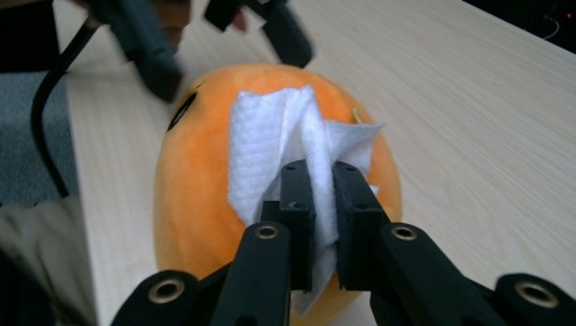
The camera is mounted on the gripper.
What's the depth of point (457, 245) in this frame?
19.9 cm.
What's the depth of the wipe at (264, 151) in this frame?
9.9 cm.
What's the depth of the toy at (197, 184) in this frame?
9.8 cm.
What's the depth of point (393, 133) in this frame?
26.8 cm.
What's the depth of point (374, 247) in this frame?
7.1 cm.
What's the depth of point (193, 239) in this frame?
9.5 cm.
